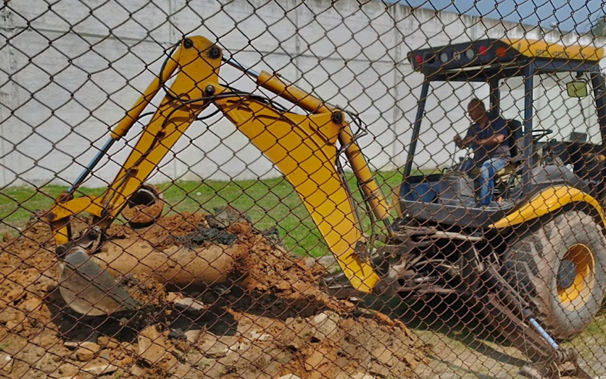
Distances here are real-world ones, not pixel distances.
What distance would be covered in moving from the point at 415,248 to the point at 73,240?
2402mm

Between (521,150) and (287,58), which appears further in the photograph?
(287,58)

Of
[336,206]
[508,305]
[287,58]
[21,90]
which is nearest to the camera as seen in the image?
[336,206]

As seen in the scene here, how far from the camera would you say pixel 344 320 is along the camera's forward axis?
3547 millimetres

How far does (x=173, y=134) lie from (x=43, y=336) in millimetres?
1770

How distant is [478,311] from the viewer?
386 cm

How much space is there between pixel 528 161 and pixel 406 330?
4.97 feet

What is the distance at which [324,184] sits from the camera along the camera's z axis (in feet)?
9.84

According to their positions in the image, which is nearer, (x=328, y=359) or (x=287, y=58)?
(x=328, y=359)

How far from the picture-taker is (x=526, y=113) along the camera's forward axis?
3420 mm

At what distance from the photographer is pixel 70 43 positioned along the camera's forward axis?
944 cm

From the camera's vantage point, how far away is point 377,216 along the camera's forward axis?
355 centimetres

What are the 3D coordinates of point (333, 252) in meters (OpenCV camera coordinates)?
(0.20, 0.42, 3.29)

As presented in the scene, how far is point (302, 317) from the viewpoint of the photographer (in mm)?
3855

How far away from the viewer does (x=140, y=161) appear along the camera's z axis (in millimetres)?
2877

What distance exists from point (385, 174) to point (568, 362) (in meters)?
8.58

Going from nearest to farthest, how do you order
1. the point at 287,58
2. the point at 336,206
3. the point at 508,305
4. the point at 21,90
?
the point at 336,206 < the point at 508,305 < the point at 21,90 < the point at 287,58

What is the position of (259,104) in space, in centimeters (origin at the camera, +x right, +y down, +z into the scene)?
(-25, -49, 287)

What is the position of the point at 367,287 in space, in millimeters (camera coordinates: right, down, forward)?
(455, 694, 3537)

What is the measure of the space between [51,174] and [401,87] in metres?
8.15

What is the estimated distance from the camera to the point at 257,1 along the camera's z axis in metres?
11.0

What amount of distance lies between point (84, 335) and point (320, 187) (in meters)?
1.99

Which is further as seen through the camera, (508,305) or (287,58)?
(287,58)
